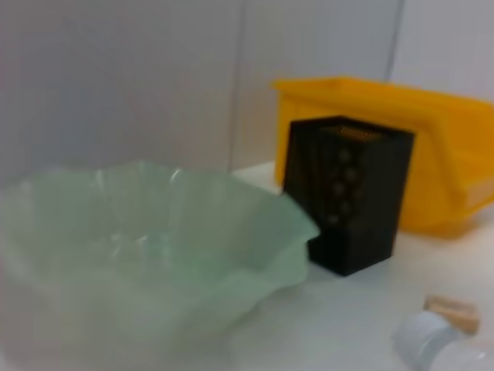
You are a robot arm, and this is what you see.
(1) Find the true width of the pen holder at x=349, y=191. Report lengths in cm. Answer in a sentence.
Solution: The pen holder at x=349, y=191 has a width of 9.6 cm.
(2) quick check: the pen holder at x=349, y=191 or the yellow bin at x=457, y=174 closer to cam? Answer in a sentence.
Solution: Between the pen holder at x=349, y=191 and the yellow bin at x=457, y=174, the one more in the foreground is the pen holder.
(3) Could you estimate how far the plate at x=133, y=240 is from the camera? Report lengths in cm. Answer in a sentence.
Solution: The plate at x=133, y=240 sits 42.4 cm from the camera.
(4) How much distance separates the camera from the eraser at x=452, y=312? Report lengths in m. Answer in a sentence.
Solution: The eraser at x=452, y=312 is at a depth of 0.347 m.
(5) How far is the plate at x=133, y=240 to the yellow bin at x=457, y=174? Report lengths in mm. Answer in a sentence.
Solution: Taking depth into account, the plate at x=133, y=240 and the yellow bin at x=457, y=174 are 283 mm apart.
